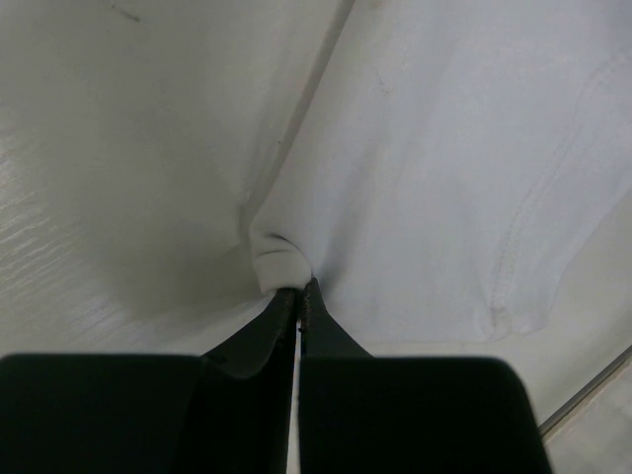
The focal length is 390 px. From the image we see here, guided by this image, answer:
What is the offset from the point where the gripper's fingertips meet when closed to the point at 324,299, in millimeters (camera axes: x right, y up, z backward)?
(10, -8, -14)

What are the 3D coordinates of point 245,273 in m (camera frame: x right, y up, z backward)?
(-0.026, -0.012, -0.143)

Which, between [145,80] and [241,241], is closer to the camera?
[145,80]

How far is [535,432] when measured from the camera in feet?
0.102

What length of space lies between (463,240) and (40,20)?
0.575 ft

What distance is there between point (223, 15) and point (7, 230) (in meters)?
0.082

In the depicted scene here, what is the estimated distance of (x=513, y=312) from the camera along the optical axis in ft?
0.783

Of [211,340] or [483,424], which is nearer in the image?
[483,424]

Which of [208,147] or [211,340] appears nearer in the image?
[208,147]

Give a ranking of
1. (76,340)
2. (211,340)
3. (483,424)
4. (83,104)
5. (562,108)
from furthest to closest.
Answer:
(562,108)
(211,340)
(76,340)
(83,104)
(483,424)

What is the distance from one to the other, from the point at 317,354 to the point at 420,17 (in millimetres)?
114

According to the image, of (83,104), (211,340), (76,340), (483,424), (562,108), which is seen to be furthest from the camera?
(562,108)

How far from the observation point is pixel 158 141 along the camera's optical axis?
111mm

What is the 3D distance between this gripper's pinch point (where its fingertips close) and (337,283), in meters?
0.020

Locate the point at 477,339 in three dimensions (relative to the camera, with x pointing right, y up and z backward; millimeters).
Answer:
(97, -59, -233)

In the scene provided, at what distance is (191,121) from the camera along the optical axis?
4.42 inches

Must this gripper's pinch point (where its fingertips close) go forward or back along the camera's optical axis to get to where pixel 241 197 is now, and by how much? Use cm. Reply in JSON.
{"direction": "back", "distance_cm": 2.0}

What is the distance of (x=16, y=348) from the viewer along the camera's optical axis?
11.7 cm

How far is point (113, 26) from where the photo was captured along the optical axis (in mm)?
95

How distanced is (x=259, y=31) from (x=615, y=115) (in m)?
0.192

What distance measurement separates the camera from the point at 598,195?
8.77 inches

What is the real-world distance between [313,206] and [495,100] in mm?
90

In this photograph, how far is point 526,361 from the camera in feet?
0.933

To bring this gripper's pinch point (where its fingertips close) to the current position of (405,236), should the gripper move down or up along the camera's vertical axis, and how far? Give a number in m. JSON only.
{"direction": "up", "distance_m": 0.018}

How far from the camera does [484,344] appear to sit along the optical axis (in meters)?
0.243

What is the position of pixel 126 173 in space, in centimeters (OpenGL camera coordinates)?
(-5.4, 1.9, -11.1)

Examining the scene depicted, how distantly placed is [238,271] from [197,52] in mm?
72
